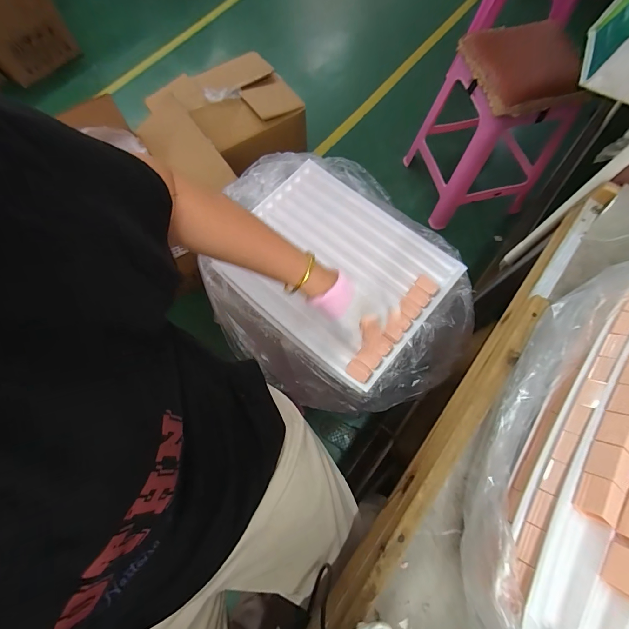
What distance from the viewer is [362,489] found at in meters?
0.816

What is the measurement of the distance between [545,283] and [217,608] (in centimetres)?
62.5

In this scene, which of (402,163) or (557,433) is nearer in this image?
(557,433)

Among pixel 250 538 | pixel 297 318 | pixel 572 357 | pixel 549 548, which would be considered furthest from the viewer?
pixel 297 318

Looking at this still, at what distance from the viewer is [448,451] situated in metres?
0.349

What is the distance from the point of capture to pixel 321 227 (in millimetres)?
654

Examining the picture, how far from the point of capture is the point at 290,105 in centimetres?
101.9

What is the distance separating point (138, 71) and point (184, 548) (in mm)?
2097

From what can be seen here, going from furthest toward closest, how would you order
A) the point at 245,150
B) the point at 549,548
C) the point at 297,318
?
the point at 245,150, the point at 297,318, the point at 549,548

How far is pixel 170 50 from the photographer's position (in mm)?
1637

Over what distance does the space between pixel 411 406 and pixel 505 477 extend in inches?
22.11

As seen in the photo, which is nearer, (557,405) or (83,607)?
(83,607)

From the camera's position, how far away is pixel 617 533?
0.847ft

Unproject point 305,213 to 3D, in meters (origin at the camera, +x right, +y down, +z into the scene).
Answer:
(-0.018, -0.206, 0.660)

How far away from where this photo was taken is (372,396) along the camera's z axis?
58.6 cm

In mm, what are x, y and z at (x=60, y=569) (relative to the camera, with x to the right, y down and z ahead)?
(-148, 148, 188)

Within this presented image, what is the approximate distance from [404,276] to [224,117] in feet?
2.702

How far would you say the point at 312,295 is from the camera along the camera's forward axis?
1.312 feet

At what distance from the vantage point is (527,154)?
1116mm

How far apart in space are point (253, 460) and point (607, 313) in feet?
1.368

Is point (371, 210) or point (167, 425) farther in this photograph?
point (371, 210)

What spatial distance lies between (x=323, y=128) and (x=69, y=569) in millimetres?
1963

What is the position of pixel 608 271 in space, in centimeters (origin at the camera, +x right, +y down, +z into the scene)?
(34.3, -5.0, 37.9)
